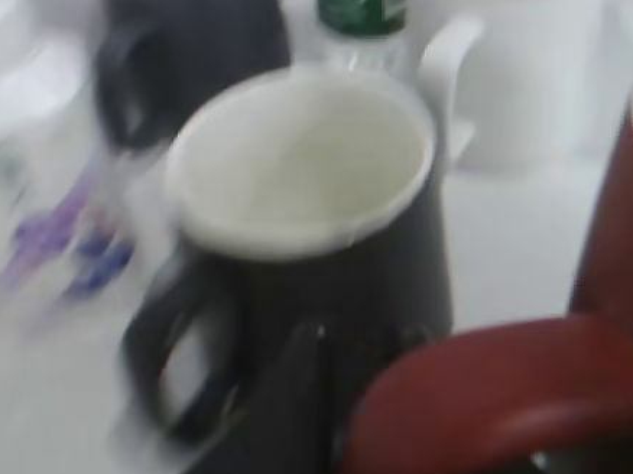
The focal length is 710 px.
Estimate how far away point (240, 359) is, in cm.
19.1
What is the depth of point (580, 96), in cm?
29.9
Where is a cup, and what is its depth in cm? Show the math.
Position in the image: (195, 25)
Endpoints: (101, 47), (278, 1)
Span in the image = √((278 − 101)² + (47 − 1)²) = 183 px
Physical span ≈ 8.6 cm
Depth = focal length × physical span ÷ span in the image = 710 × 8.6 ÷ 183 = 33.4 cm
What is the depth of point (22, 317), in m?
0.253
